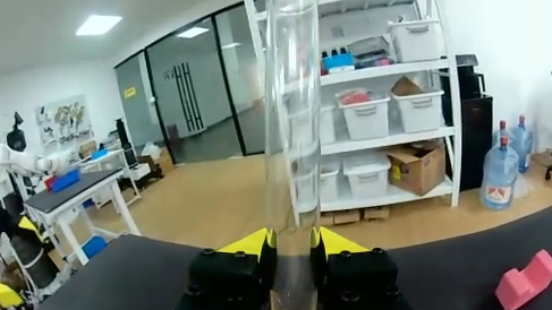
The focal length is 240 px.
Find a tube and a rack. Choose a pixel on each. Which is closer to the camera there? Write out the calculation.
Tube: at (291, 66), depth ≈ 9.2 cm
Rack: at (380, 1), depth ≈ 134.6 cm
Comparison: 9.2 < 134.6
Closer: tube
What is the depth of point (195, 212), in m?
2.181
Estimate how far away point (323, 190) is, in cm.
157.8
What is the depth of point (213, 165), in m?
3.476
